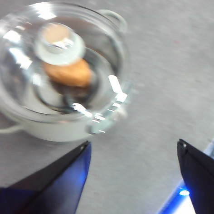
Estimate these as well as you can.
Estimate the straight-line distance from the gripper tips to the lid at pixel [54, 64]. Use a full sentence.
From the end effector fingertips to the lid at pixel [54, 64] it is 240 millimetres.

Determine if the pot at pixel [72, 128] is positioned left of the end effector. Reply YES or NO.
YES

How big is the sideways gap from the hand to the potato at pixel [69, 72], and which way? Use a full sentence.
The side-to-side move that centers the gripper on the potato at pixel [69, 72] is 120 millimetres to the left.

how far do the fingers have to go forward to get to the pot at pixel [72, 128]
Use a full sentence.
The remaining forward travel before the fingers are even with the pot at pixel [72, 128] is 193 millimetres.

